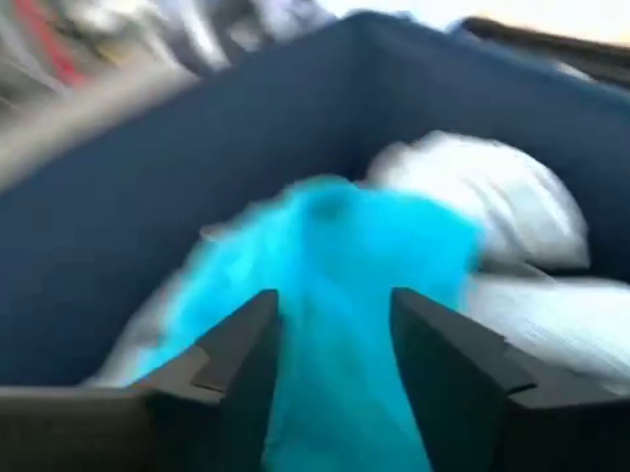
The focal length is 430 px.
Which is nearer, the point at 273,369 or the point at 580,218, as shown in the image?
the point at 273,369

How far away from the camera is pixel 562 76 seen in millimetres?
190

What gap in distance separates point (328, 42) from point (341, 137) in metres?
0.07

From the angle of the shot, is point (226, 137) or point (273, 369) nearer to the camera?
point (273, 369)

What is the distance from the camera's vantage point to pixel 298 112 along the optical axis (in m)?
0.29

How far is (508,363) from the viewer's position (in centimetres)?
6.7

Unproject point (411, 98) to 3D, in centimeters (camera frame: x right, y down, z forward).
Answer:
(6.0, -8.6, 27.1)

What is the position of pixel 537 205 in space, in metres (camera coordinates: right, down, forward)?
(0.098, -0.014, 0.194)

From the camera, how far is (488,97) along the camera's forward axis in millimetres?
228

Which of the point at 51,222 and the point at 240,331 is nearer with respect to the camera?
the point at 240,331

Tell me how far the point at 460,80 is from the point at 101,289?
25.0cm

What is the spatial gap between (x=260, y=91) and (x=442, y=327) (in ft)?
0.74

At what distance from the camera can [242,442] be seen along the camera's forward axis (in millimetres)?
69

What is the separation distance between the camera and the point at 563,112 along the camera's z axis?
0.20m

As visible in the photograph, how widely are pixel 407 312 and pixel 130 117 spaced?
207 millimetres

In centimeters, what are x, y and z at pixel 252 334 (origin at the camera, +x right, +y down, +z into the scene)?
(-1.2, 1.8, 7.8)

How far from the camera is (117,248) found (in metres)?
0.26

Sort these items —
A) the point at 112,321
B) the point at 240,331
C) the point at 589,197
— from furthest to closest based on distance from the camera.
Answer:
the point at 112,321, the point at 589,197, the point at 240,331

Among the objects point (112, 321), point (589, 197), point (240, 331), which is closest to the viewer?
point (240, 331)

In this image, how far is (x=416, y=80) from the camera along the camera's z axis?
26.1 centimetres

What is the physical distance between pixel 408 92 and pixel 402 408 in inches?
8.37

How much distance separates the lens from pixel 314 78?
28.5cm

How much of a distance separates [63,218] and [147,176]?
2.11 inches
